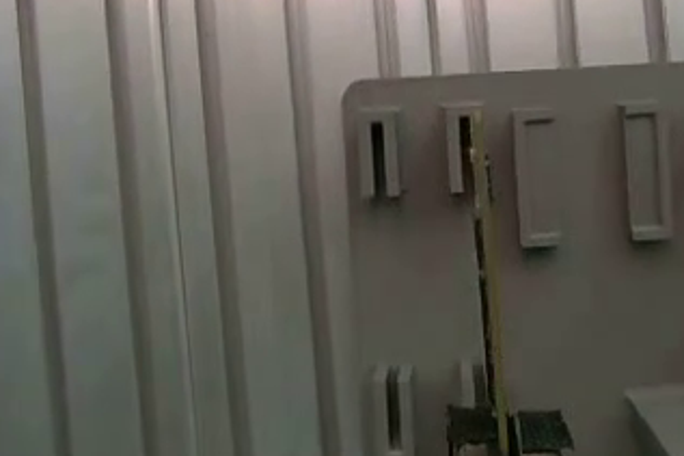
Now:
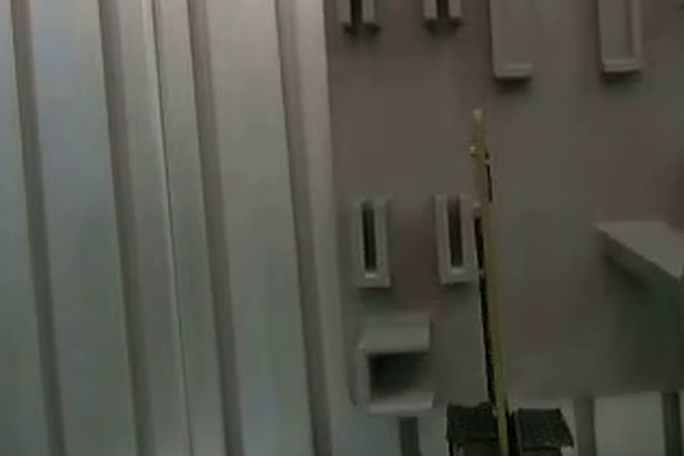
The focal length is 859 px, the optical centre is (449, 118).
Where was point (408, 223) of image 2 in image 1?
[433, 387]
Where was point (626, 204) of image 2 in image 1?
[655, 369]
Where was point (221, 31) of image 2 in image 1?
[241, 190]
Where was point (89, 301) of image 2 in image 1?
out of view
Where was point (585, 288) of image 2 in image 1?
[613, 454]
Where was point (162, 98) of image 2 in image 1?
[183, 258]
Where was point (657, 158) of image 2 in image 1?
out of view
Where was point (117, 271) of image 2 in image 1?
[138, 433]
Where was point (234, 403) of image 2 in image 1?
out of view
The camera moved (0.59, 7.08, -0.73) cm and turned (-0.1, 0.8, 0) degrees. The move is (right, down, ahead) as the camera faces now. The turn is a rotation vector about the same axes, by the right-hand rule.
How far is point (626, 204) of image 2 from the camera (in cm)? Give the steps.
Match in image 1: (655, 369)
Lens distortion: small
With the camera's turn undone = (655, 369) rotated by (0.1, -0.8, 0) degrees = (642, 367)
Parallax in y = 367 - 204 = 163 px
Pixels from centre = 367 - 118 = 249 px
Depth = (focal length * move down - pixels from centre * move ahead) / parallax = (859 * 7.08 - 249 * (-0.73)) / 163 = (6081.72 - (-181.77)) / 163 = 6263.49 / 163 = 38.4 cm
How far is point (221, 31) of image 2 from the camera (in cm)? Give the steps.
Match in image 1: (241, 190)
Lens distortion: small
With the camera's turn undone = (241, 190) rotated by (0.1, -0.8, 0) degrees = (228, 189)
Parallax in y = 189 - 31 = 158 px
Pixels from centre = 189 - 118 = 71 px
Depth = (focal length * move down - pixels from centre * move ahead) / parallax = (859 * 7.08 - 71 * (-0.73)) / 158 = (6081.72 - (-51.83)) / 158 = 6133.55 / 158 = 38.8 cm
